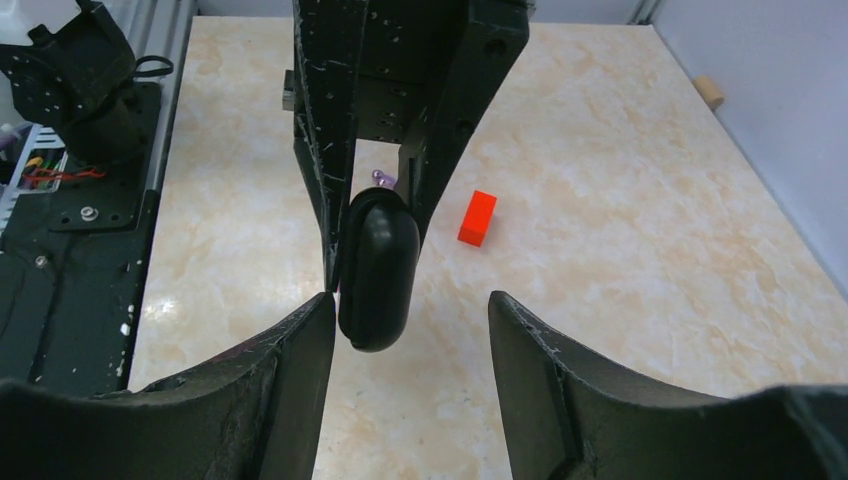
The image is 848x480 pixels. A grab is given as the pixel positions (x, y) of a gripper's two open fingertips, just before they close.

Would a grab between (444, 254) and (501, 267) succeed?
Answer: No

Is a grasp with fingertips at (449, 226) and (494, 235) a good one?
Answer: Yes

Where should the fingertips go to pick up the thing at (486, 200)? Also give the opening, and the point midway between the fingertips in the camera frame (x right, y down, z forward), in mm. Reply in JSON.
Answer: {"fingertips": [[454, 215], [496, 229]], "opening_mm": 45, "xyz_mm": [53, -21, 448]}

